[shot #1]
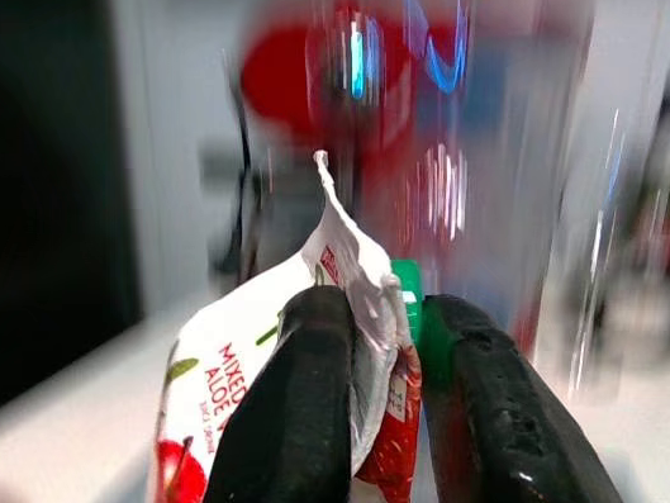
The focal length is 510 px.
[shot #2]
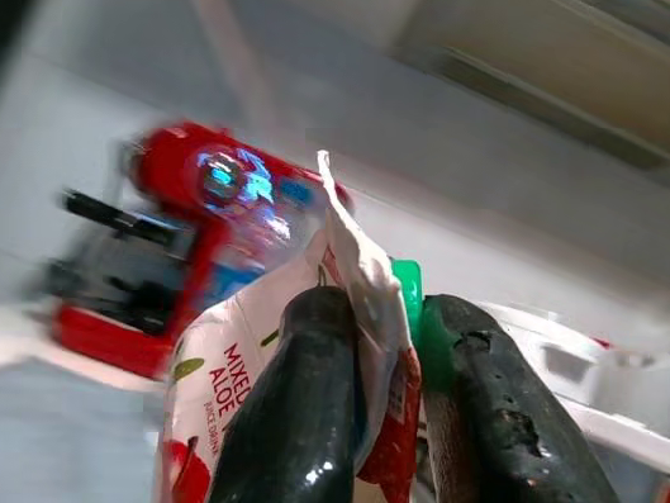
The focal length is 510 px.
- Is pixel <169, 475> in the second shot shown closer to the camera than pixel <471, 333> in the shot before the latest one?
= No
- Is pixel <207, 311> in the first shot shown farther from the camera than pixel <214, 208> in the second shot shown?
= No
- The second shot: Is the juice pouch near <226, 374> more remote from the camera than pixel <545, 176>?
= No
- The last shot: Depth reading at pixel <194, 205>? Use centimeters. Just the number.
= 52.3
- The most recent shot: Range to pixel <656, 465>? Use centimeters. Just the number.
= 44.4
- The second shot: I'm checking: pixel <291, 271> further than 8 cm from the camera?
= Yes
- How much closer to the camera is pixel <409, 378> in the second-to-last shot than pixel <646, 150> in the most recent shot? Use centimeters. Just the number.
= 74.8
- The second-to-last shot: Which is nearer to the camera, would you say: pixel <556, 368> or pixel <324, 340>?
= pixel <324, 340>
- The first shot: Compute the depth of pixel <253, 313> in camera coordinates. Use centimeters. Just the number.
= 14.4
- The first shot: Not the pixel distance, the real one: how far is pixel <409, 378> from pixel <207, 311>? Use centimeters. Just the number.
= 8.2
